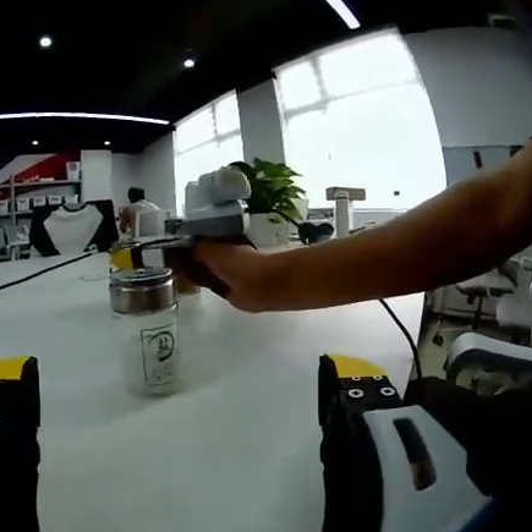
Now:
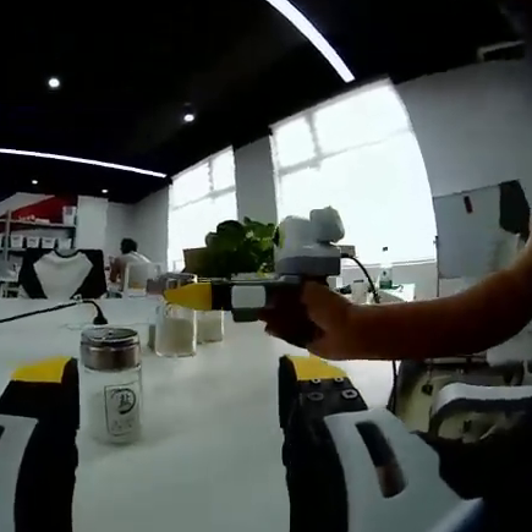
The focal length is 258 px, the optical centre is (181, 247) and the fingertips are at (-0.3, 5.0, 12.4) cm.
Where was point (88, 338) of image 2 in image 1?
[117, 279]
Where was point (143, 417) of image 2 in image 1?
[182, 363]
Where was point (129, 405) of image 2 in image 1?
[167, 350]
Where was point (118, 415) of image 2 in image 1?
[156, 362]
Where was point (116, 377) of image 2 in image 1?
[151, 320]
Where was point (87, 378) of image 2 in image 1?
[117, 325]
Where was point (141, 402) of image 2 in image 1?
[179, 347]
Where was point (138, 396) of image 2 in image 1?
[177, 340]
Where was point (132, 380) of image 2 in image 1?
[170, 322]
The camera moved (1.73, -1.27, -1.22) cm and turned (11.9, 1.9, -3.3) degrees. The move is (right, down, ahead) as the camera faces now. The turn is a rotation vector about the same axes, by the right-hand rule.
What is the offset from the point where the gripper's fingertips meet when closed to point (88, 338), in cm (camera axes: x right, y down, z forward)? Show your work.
In image 1: (117, 279)
Lens distortion: too large to triangulate
Estimated depth ≈ 16.1 cm
Right of the camera ≈ -6.4 cm
Down from the camera ≈ 6.3 cm
Offset = (right, down, depth) - fingertips = (-6.4, 6.3, 16.1) - (-0.3, 5.0, 12.4) = (-6.1, 1.3, 3.7) cm
Between the fingers? no
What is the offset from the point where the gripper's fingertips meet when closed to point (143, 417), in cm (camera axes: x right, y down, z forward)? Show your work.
In image 1: (182, 363)
Lens distortion: too large to triangulate
Estimated depth ≈ 19.5 cm
Right of the camera ≈ -3.4 cm
Down from the camera ≈ 15.5 cm
Offset = (right, down, depth) - fingertips = (-3.4, 15.5, 19.5) - (-0.3, 5.0, 12.4) = (-3.1, 10.5, 7.1) cm
Between the fingers? no
